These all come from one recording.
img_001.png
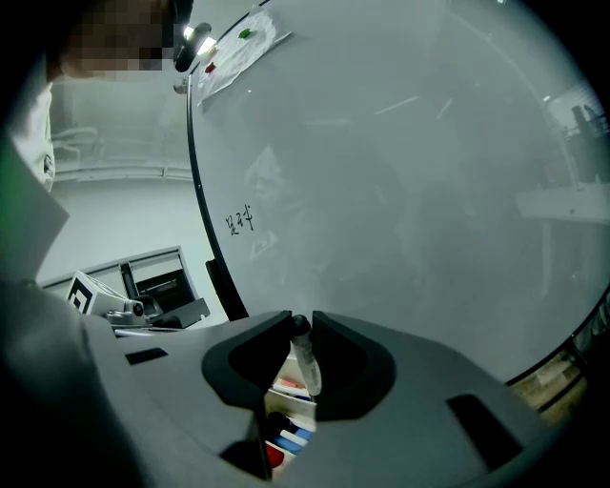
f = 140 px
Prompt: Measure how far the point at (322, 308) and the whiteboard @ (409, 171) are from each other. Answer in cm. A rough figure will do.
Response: It's about 14 centimeters.

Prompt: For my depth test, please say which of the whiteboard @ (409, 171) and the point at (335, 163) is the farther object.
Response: It's the point at (335, 163).

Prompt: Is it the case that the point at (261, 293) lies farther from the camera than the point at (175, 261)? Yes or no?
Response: no

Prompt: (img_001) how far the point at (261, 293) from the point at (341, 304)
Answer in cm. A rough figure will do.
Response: That's roughly 10 centimeters.

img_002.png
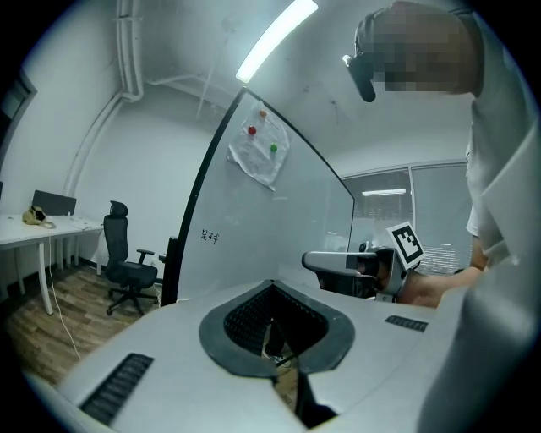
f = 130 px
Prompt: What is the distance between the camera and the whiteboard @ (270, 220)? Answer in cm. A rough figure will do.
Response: The depth is 46 centimeters.

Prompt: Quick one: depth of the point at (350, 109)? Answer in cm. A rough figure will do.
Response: Roughly 169 centimeters.

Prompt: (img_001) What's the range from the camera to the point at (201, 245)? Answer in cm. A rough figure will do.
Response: Approximately 191 centimeters.

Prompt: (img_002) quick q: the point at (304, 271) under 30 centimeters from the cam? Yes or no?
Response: no

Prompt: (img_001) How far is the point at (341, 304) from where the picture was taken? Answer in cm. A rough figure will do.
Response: Roughly 12 centimeters from the viewpoint.

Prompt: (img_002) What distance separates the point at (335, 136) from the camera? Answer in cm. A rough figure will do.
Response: I'd estimate 218 centimeters.

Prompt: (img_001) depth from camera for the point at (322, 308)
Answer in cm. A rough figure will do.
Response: It's about 13 centimeters away.

